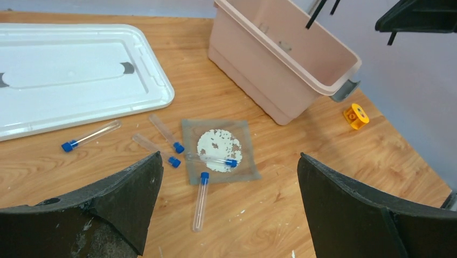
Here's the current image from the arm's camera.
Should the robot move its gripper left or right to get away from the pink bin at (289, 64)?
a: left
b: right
a
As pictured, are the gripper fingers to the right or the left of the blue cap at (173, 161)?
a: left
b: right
b
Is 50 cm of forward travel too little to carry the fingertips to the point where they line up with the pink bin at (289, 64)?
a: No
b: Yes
a
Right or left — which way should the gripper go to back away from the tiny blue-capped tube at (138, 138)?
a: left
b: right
b
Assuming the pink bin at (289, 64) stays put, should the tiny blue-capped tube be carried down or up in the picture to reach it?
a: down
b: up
b
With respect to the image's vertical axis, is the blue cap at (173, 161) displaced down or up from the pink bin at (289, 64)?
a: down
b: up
a
